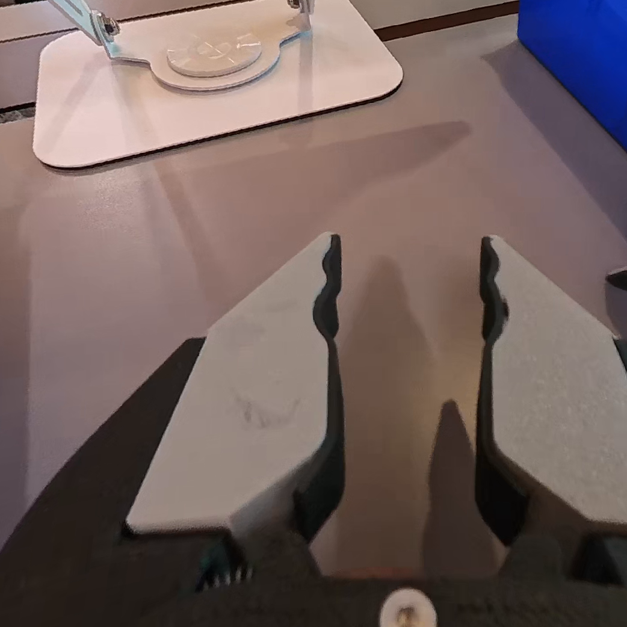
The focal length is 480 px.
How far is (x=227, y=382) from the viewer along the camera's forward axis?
3.51 inches

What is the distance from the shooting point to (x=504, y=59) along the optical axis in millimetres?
312

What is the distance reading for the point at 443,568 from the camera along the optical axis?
0.15 m

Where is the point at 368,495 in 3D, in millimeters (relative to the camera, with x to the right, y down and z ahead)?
(22, 62, 171)

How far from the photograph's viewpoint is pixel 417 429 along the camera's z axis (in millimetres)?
180

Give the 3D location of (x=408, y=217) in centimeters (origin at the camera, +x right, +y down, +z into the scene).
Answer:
(5.1, -5.0, 24.2)

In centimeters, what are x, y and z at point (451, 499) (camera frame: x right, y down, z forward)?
(4.9, 6.3, 16.4)

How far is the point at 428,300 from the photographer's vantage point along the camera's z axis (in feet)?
0.69

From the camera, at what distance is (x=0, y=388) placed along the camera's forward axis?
0.23 meters

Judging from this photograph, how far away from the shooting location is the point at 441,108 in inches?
11.40

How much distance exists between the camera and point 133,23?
386 mm

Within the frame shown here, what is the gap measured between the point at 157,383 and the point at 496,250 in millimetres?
80

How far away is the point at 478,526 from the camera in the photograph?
0.520 feet

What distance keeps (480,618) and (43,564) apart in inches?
2.04
